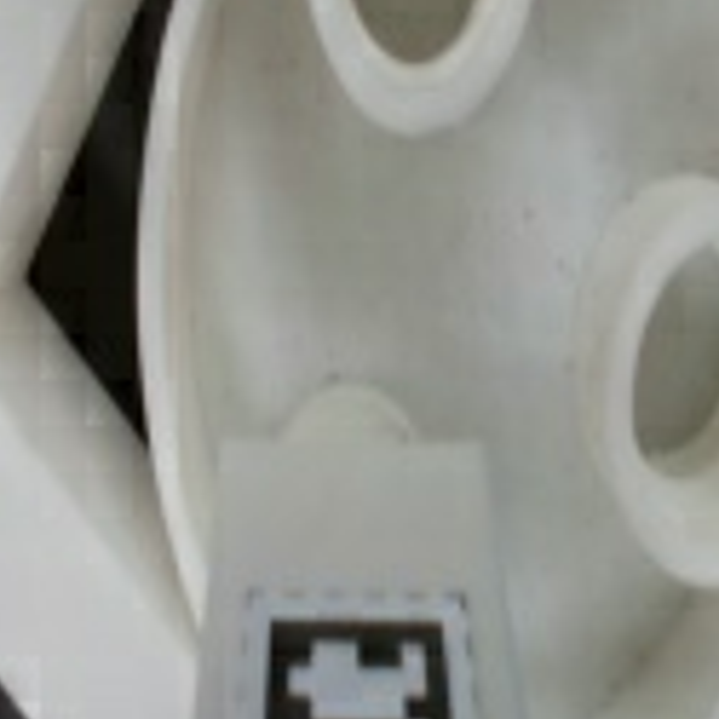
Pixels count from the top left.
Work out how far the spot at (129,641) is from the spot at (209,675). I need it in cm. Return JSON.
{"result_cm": 4.2}
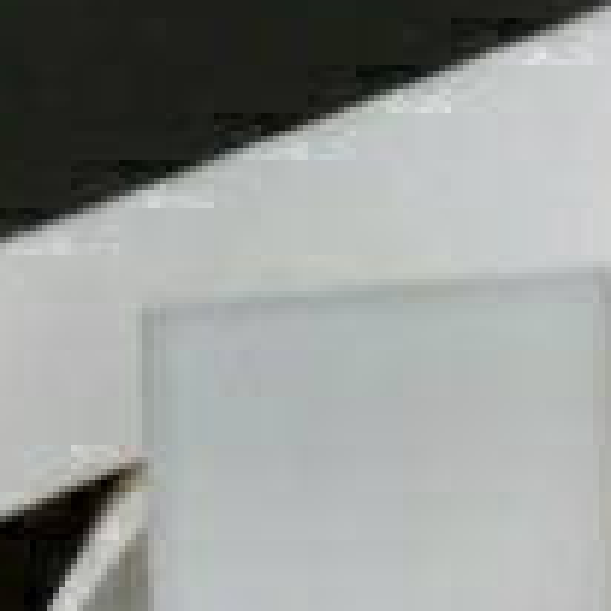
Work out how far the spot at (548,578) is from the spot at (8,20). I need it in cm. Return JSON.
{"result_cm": 10.8}
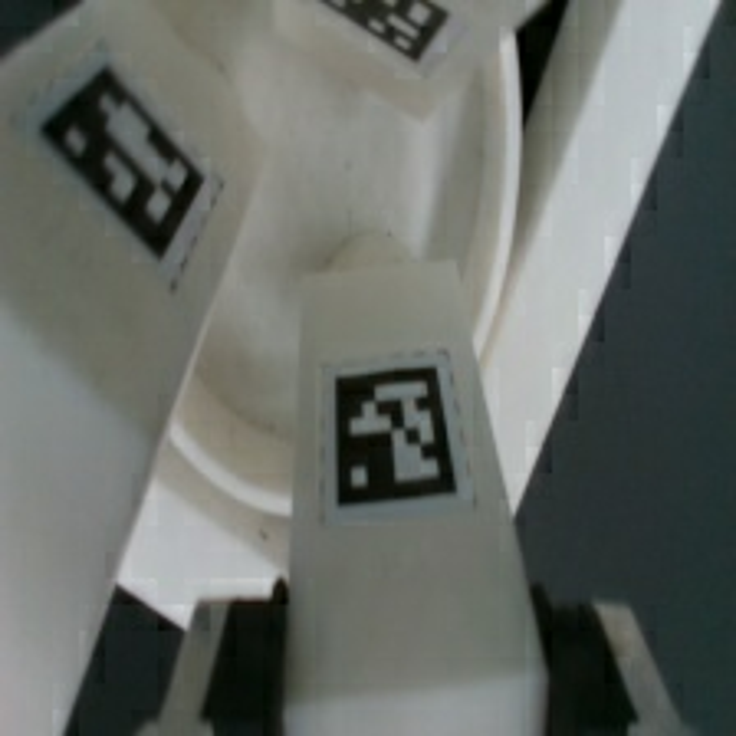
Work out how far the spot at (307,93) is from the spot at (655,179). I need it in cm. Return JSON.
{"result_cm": 10.5}
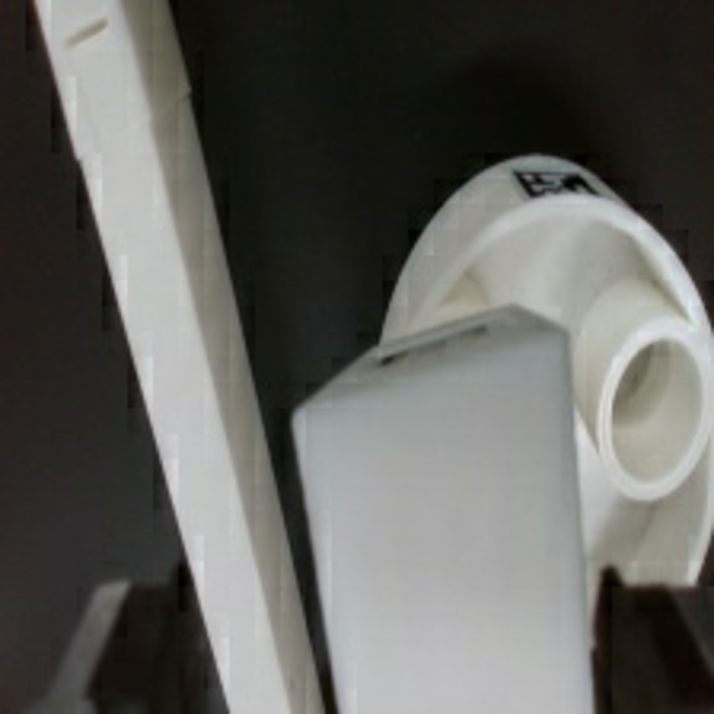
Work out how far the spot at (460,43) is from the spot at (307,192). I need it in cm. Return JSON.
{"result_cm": 5.3}
